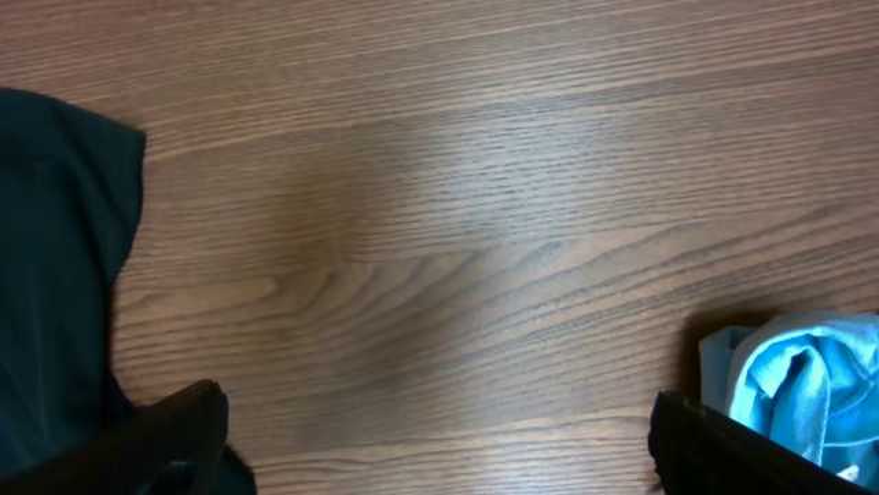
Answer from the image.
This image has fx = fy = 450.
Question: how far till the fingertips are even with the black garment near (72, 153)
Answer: 19.8 centimetres

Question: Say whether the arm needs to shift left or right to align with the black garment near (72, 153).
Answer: left

